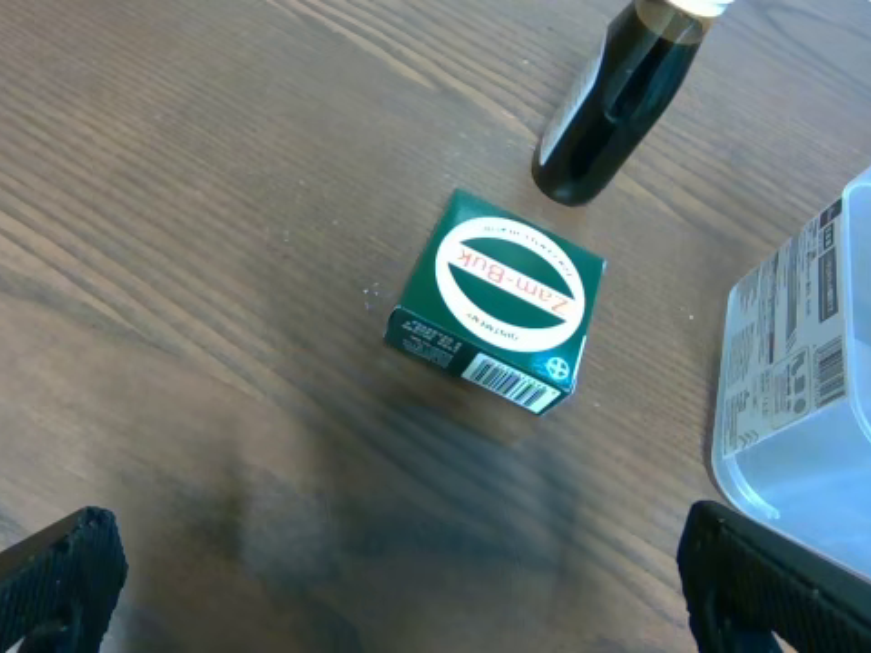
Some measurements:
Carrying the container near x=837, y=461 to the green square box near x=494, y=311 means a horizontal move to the left in the frame.
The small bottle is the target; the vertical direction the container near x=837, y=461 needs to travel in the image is up.
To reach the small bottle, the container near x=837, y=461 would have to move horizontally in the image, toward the left.
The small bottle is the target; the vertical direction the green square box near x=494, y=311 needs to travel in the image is up.
